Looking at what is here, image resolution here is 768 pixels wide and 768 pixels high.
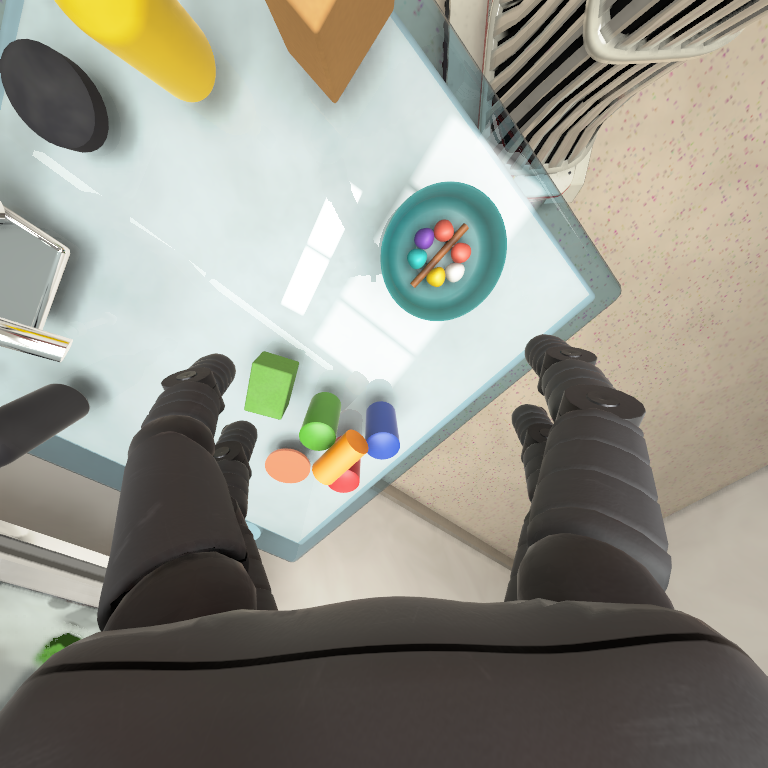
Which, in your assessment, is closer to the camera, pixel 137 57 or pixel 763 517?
pixel 137 57

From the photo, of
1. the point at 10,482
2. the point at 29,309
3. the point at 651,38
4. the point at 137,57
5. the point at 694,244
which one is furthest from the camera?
the point at 694,244

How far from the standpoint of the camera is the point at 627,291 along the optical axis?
1.254 m

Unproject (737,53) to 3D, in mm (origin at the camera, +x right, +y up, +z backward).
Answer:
(1149, 1075, -905)

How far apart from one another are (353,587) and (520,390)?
3.981 ft

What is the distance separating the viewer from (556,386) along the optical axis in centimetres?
8.9

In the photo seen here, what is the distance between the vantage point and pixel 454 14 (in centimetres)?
75.2

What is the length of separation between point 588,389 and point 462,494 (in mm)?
1965

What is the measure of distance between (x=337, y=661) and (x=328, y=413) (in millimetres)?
424

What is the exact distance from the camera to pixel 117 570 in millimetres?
41

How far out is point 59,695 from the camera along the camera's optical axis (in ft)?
0.082

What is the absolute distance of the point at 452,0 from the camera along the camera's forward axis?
2.430ft

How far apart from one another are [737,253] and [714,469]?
1.443 m

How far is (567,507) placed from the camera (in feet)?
0.154

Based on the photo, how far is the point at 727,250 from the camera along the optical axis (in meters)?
1.189

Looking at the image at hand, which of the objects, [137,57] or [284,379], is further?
[284,379]

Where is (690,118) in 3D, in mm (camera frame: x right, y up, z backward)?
(1077, 933, -977)

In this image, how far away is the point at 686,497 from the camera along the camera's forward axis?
1951 mm

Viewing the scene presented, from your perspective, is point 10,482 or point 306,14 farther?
point 10,482

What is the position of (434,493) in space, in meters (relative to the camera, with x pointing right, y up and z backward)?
(0.331, -0.719, -1.827)

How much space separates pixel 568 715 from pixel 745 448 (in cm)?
286.6

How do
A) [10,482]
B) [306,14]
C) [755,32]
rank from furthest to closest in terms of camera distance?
[755,32] > [10,482] > [306,14]

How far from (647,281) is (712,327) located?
47.8 centimetres
